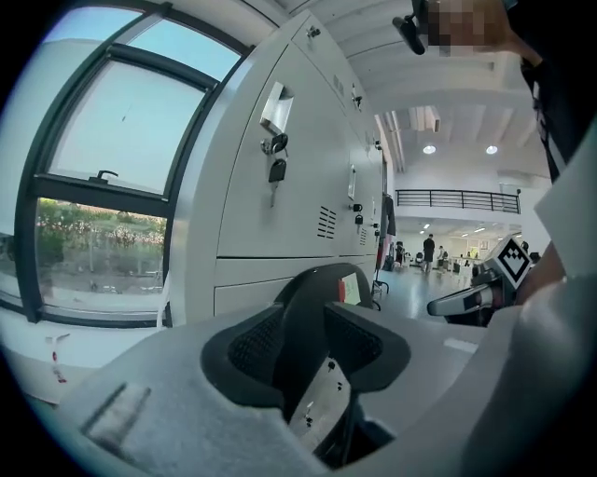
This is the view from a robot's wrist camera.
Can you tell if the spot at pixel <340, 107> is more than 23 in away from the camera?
No.
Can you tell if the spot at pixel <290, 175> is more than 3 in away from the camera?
Yes.
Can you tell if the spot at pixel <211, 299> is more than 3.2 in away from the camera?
Yes.
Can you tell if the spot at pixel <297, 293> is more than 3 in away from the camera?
Yes.
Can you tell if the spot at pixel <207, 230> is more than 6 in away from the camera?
No.
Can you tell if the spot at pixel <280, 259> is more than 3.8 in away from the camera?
Yes.
